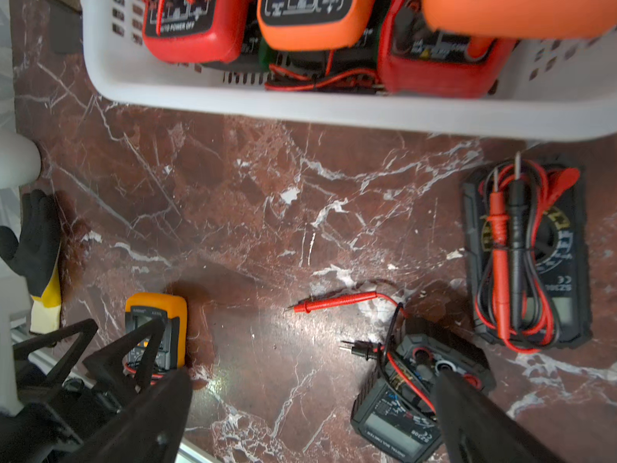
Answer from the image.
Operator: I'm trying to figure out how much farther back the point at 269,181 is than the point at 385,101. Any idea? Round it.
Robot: 15 centimeters
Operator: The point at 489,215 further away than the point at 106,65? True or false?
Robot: False
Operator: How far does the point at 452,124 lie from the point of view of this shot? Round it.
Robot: 12 centimeters
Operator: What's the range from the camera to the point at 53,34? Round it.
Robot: 39 centimeters
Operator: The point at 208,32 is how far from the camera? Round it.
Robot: 18 centimeters
